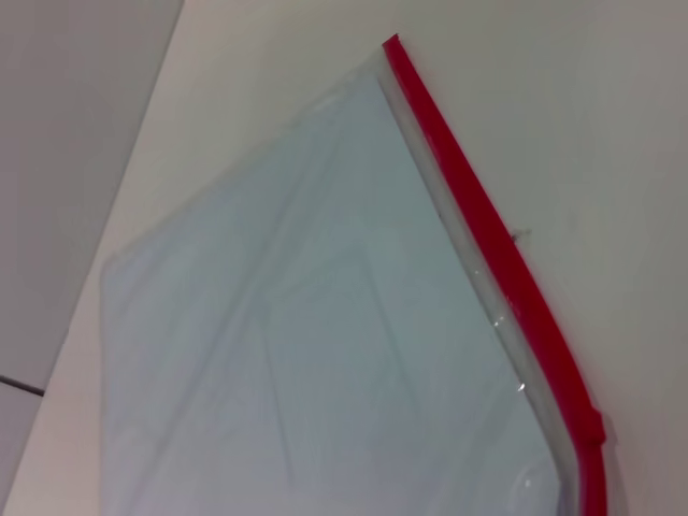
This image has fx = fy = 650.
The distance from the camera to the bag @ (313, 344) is 304mm.
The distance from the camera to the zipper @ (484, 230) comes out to 277mm.
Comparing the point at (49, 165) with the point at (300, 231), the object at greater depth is the point at (49, 165).
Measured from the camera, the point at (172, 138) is 488mm away.
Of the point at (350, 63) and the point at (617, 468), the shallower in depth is the point at (617, 468).
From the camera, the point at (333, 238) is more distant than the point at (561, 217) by 71mm.
